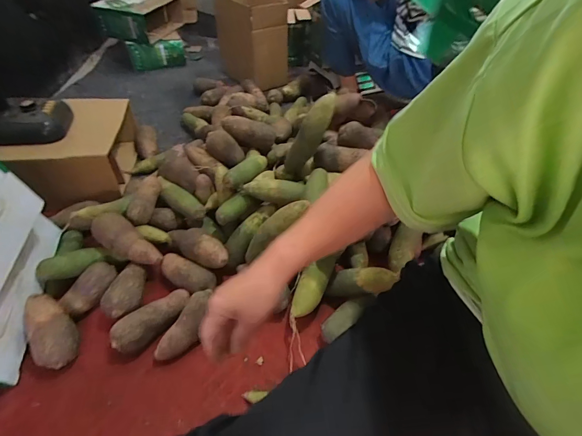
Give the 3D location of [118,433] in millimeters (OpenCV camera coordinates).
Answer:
(-301, 377, 569)

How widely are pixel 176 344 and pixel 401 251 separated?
1.720ft

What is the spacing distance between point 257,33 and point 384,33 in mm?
616

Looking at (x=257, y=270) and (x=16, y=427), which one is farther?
(x=16, y=427)

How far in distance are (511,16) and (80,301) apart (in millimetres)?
819

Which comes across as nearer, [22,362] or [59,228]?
[22,362]

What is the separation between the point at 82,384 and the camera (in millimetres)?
634

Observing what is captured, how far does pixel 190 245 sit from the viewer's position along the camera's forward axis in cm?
75.3

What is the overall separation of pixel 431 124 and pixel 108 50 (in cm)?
194.2

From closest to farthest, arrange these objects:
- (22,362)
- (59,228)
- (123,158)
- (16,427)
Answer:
(16,427) → (22,362) → (59,228) → (123,158)

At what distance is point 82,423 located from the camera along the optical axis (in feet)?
1.911

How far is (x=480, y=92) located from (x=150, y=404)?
697 millimetres

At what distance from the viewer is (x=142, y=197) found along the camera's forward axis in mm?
829

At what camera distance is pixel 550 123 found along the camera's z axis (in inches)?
6.29

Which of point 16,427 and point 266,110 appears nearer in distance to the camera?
point 16,427

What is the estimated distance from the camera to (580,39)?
0.460 ft

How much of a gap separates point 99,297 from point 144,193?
27.2cm

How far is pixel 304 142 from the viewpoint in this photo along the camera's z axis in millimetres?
778

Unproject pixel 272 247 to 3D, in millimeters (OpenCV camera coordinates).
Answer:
(-20, 33, 361)

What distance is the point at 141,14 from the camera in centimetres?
155.4

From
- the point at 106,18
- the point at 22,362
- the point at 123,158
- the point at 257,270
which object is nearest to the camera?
the point at 257,270

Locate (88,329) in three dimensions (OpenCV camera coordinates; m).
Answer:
(-0.437, 0.240, 0.704)

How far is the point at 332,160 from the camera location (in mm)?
759
